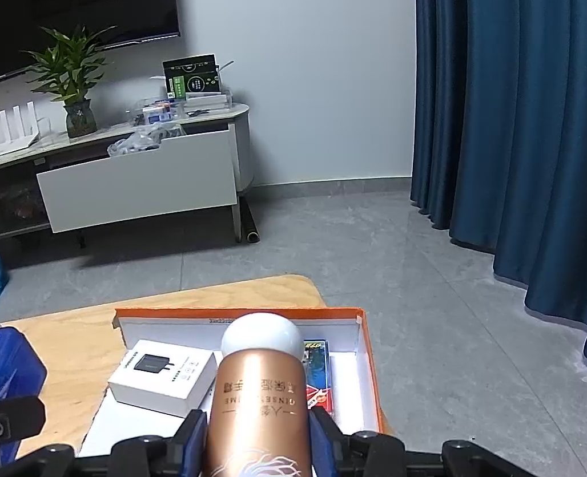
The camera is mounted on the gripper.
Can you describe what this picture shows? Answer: A gripper is at a copper-coloured bottle with a white cap, in front of an orange-rimmed tray on a wooden table, with a cabinet, a plant and blue curtains in the room behind.
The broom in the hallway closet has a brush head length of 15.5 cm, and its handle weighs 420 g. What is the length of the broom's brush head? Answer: The broom's brush head is 15.5 cm long.
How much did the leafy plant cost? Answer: The photo can't tell that.
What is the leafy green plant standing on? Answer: The plant is in a dark vase on top of the long cabinet by the wall.
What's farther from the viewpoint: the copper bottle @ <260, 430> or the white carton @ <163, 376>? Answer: white carton
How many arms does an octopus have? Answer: Eight arms.
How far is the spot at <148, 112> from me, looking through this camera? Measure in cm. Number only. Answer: 131.3
